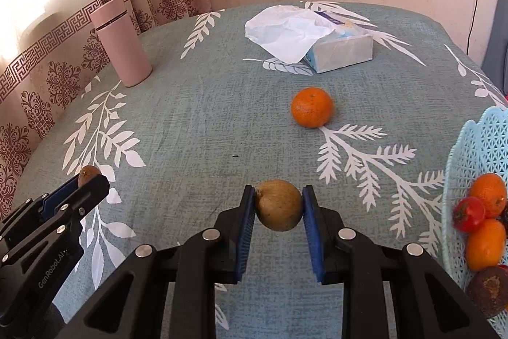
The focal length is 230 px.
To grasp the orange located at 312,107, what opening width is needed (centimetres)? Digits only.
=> 3.9
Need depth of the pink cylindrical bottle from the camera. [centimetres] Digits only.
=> 25.9
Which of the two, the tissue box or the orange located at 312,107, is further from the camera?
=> tissue box
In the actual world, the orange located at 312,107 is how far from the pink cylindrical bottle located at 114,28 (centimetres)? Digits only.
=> 33.3
